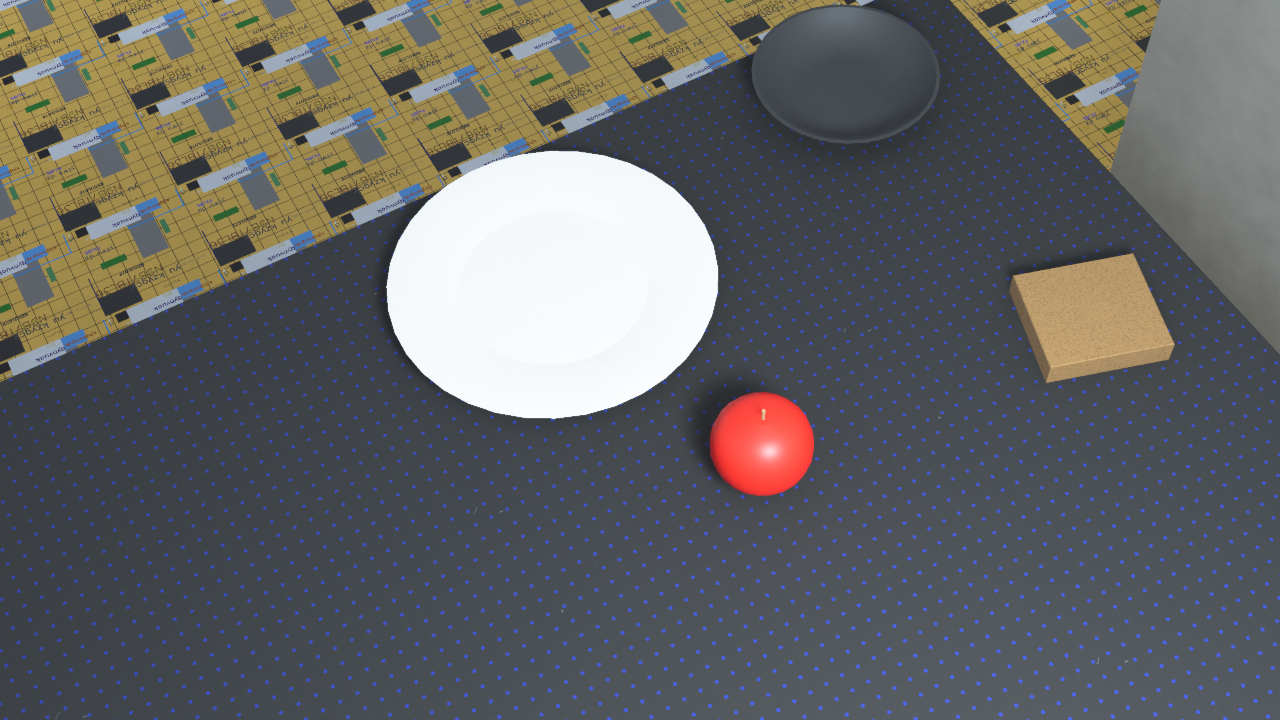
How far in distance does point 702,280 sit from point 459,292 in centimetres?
18.8

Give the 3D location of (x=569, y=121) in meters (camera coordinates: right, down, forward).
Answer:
(-0.101, -0.343, 2.536)

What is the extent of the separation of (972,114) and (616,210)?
309 millimetres

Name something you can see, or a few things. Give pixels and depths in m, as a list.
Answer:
- bowl (845, 74): 1.476 m

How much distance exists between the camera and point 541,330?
1339 millimetres

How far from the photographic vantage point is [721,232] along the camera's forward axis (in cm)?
139.2

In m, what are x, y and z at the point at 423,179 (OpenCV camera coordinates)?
(-0.304, -0.254, 2.483)

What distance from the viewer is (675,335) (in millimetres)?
1323

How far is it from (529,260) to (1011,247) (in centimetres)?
37.6

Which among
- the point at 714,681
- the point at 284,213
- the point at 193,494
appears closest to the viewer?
the point at 714,681

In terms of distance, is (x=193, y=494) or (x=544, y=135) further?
(x=544, y=135)

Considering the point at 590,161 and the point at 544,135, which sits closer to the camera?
the point at 590,161

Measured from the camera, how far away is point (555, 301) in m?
1.354

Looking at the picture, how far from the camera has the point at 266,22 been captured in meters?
2.663

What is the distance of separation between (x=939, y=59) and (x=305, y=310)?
56.8 cm

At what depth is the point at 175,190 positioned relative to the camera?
2.485 m

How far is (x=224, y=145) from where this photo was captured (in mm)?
2529

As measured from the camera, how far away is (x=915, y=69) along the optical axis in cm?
146.3
